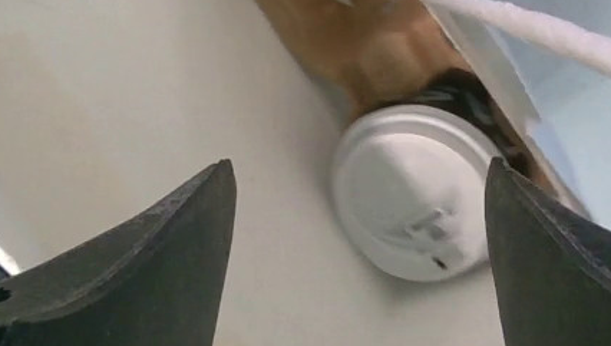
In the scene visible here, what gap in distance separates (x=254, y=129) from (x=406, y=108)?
15.9 centimetres

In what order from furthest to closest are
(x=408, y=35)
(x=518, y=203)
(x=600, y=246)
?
(x=408, y=35) > (x=518, y=203) > (x=600, y=246)

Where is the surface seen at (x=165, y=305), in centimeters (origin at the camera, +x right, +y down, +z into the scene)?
(-2.2, 2.0, 10.2)

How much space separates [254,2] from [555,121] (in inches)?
9.06

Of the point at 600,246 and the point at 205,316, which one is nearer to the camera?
the point at 600,246

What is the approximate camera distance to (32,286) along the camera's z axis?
8.5cm

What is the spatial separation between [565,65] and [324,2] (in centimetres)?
18.9

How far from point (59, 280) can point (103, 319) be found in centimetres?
1.1

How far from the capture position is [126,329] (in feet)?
0.283

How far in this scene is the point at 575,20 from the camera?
415 mm

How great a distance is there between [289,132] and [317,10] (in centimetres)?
10.2

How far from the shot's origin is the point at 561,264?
0.091 m

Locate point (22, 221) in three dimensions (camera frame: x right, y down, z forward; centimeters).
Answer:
(-19.3, 3.2, 44.9)

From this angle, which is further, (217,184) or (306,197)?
(306,197)

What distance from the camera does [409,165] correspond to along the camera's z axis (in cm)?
30.0

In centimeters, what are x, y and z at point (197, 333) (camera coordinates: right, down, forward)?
(-2.0, 3.0, 12.1)

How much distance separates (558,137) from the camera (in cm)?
43.6

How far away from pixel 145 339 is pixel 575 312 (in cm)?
6.2

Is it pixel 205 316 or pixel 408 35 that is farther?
pixel 408 35

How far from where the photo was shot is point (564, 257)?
0.295ft

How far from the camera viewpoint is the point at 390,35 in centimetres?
34.1

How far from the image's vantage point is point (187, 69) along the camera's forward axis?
1.385ft

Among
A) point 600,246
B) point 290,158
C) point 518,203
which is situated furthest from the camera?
point 290,158
